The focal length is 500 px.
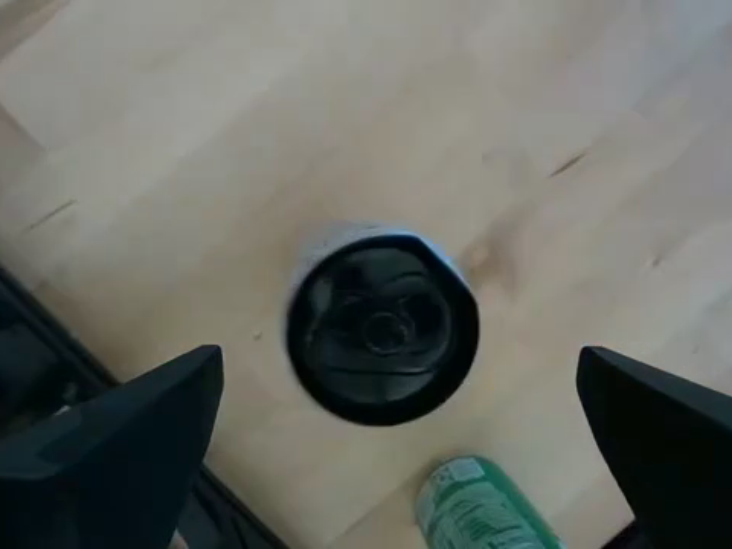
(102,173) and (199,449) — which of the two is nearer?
(199,449)

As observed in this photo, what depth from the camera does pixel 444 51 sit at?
0.921 ft

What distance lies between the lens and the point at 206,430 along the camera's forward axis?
96mm

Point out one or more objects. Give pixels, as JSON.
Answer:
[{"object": "white can", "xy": [383, 324]}]

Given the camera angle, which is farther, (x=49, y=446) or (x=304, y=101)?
(x=304, y=101)

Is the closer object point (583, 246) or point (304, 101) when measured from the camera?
point (304, 101)

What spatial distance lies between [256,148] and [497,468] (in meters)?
0.246

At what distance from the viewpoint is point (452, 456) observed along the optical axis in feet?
1.072

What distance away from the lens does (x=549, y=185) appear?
0.998 ft

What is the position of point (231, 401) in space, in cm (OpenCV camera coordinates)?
(-8.2, 7.8, 29.7)

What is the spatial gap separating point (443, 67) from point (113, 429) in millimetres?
268

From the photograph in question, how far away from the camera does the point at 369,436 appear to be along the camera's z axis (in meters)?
0.315

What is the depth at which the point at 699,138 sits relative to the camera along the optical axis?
31.5 cm

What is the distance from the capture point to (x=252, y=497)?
31.0 centimetres

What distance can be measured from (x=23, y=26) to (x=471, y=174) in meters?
0.252

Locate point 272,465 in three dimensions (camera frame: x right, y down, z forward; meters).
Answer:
(-0.060, 0.121, 0.309)

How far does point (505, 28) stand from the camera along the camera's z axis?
0.932 feet

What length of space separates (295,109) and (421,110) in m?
0.072
